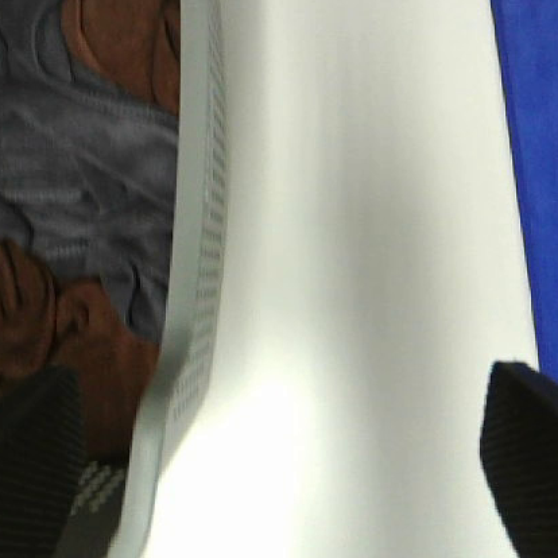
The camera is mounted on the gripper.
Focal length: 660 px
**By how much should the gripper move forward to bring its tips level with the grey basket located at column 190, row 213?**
Roughly 0.135 m.

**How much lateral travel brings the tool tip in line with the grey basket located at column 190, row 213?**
0.032 m left.

